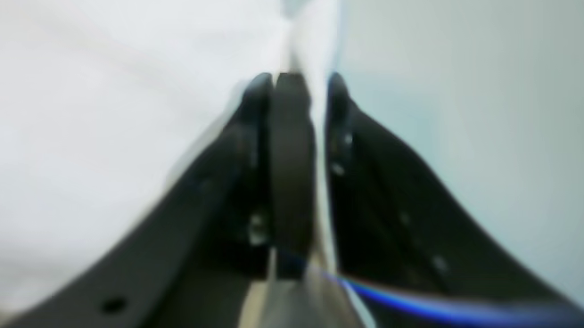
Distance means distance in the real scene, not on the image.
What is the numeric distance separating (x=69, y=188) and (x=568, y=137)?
20.2cm

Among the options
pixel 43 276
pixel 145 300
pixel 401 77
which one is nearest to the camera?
pixel 145 300

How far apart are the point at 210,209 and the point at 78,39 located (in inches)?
3.39

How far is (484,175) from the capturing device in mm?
194

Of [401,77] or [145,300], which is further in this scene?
[401,77]

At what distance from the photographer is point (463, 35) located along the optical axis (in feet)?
0.656

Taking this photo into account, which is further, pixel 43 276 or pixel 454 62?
pixel 454 62

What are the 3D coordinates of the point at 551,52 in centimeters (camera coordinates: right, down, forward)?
(12.2, -5.3, 21.7)

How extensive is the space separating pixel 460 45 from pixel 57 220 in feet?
0.525

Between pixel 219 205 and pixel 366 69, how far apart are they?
11.6 cm

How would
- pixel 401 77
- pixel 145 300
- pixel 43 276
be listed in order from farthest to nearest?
pixel 401 77 > pixel 43 276 > pixel 145 300

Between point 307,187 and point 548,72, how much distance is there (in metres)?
0.173

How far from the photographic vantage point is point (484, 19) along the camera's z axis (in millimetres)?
205

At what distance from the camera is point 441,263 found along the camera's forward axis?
65mm

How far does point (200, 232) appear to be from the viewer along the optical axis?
74mm

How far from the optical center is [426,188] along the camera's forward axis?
8.0 centimetres

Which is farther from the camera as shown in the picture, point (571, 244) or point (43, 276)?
point (571, 244)

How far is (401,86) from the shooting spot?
0.608 ft

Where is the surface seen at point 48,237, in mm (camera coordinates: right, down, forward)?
(-62, 19, 133)

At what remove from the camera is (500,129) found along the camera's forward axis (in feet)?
0.658

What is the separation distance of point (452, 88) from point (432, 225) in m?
0.137

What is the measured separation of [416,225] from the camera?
0.071 m

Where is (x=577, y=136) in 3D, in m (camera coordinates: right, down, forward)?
(0.133, -0.012, 0.216)
